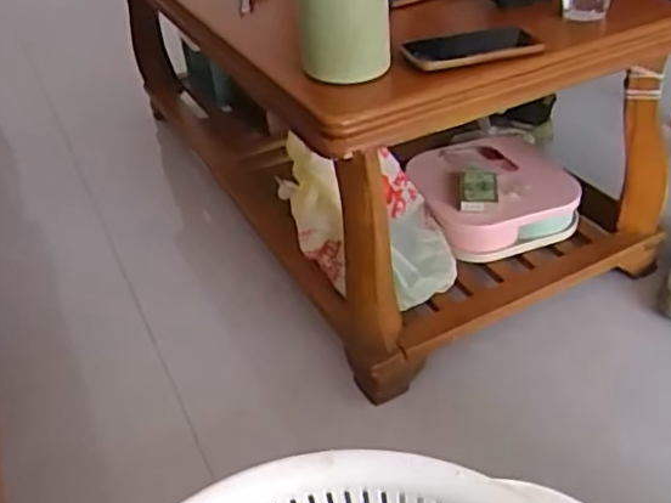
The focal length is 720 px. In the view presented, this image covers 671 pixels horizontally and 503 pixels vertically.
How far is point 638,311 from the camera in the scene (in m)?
1.08

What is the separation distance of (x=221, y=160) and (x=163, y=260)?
67.3 centimetres

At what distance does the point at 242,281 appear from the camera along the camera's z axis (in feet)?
4.52

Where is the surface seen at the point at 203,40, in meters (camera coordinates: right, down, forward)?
(-0.190, -0.304, 1.030)

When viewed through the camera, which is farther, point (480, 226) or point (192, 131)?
point (192, 131)

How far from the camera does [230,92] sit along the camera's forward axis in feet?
5.05

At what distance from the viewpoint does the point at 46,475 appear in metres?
1.11

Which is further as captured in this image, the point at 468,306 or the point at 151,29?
the point at 151,29

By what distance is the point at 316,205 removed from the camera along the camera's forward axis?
104.6cm

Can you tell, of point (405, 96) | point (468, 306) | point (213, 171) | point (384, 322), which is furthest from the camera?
point (213, 171)

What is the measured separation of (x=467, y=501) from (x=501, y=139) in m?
1.02

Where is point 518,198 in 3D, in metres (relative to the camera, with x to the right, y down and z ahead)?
(0.280, -0.081, 1.095)

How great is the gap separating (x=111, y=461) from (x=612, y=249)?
828mm

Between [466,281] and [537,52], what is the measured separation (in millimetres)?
385

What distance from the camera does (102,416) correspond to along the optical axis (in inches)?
45.51

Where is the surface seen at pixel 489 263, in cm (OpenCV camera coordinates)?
(23.4, 1.7, 109.3)

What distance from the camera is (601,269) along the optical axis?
1.07 meters

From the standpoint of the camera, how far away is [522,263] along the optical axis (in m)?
1.09

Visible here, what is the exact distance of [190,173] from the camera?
178.6 cm

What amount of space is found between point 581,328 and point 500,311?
6.97 inches

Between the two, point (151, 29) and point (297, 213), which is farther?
point (151, 29)

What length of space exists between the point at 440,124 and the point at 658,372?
521 mm

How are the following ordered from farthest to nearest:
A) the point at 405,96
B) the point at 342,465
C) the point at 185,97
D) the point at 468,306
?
the point at 185,97
the point at 468,306
the point at 405,96
the point at 342,465
